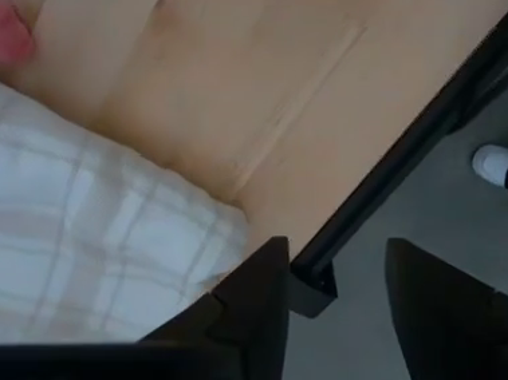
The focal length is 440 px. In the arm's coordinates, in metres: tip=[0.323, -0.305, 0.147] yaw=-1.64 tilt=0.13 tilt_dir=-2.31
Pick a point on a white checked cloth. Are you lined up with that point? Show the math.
White checked cloth: pixel (26, 221)
Spot straight below the gripper: (290, 108)
Gap right in the picture ≈ -0.145 m
Gap up in the picture ≈ -0.049 m
Picture right, in the arm's axes = (cos(yaw), sin(yaw)) = (cos(-1.64), sin(-1.64)) = (-0.069, -0.998)
Picture up, in the arm's axes = (-sin(yaw), cos(yaw)) = (0.998, -0.069)
Move = gap right * picture right + gap up * picture up = -0.145 * (-0.069, -0.998) + (-0.049) * (0.998, -0.069) = (-0.039, 0.148) m
New position = tip + move = (0.323, -0.305) + (-0.039, 0.148) = (0.284, -0.157) m
Distance to move = sqrt((-0.039)^2 + 0.148^2) = 0.153 m
Lined up (within 0.02 m)? 0.153 >= 0.02, so no
